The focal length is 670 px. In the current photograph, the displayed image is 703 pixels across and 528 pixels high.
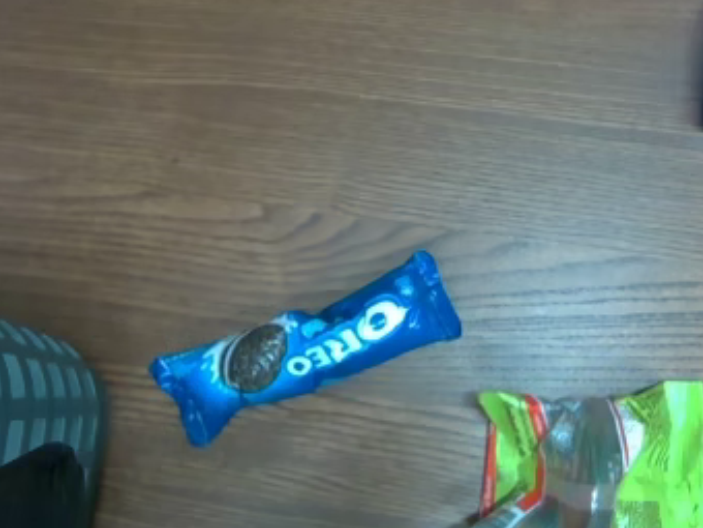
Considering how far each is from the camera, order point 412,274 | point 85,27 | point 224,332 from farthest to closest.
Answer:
point 85,27 → point 224,332 → point 412,274

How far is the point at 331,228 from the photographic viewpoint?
1.556 feet

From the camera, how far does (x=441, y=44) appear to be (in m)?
0.488

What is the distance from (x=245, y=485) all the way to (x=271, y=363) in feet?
0.287

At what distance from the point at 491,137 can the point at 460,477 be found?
0.234m

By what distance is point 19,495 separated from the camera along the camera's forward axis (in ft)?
0.274

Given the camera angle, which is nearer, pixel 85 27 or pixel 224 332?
pixel 224 332

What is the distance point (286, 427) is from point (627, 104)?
0.330 meters

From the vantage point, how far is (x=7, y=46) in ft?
1.721

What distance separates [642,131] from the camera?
18.13 inches

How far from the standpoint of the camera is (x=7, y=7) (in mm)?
530

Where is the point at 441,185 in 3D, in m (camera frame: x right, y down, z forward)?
(0.065, -0.056, 0.471)

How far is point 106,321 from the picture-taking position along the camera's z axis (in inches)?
18.94

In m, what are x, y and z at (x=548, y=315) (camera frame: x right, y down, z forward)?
(0.135, 0.035, 0.447)

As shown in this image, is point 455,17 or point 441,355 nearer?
point 441,355

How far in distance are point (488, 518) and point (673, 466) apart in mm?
125

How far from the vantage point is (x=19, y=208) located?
502mm

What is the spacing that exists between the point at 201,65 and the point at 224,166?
8.1cm

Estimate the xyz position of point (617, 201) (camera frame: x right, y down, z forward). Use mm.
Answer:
(188, -44, 455)

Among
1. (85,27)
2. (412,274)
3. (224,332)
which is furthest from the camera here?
(85,27)

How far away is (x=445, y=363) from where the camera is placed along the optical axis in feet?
1.478

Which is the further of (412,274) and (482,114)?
(482,114)

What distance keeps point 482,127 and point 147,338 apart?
0.275 meters
